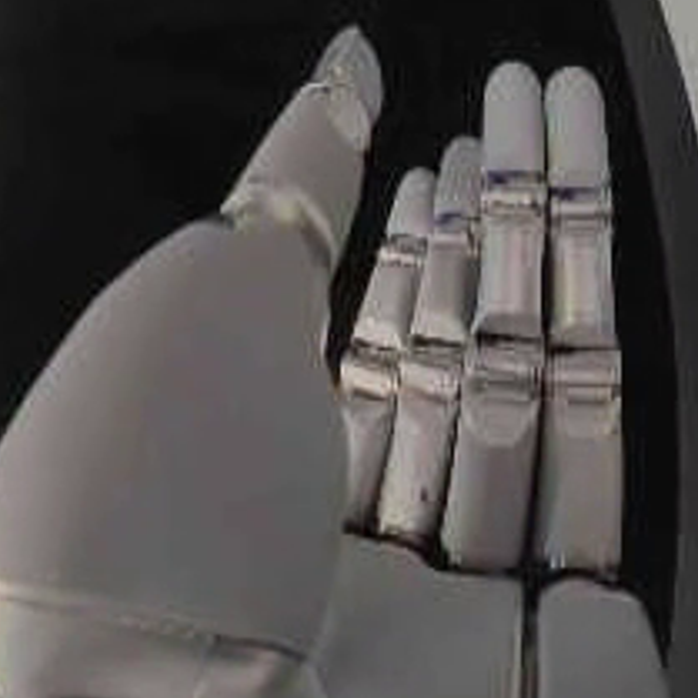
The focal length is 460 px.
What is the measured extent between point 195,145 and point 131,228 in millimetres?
163

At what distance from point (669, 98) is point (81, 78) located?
101.5 cm

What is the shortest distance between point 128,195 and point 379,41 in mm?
491

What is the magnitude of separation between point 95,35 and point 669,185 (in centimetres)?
106.3

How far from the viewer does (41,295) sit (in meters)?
0.73

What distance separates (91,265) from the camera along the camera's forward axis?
71.9cm

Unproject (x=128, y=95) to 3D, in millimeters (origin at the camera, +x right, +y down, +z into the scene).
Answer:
(-427, -396, 763)

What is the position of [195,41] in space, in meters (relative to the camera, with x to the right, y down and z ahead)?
(-0.288, -0.473, 0.758)

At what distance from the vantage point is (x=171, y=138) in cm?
73.3

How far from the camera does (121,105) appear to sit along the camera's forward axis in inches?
29.97

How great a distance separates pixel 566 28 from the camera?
1.925 feet

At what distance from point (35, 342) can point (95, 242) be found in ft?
0.64

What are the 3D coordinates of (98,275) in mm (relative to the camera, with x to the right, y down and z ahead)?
(-434, -96, 711)

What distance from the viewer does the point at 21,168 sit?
0.78m

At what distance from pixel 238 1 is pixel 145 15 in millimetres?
224

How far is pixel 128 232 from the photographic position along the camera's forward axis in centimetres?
71.8

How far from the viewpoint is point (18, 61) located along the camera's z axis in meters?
0.84

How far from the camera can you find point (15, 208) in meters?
0.77
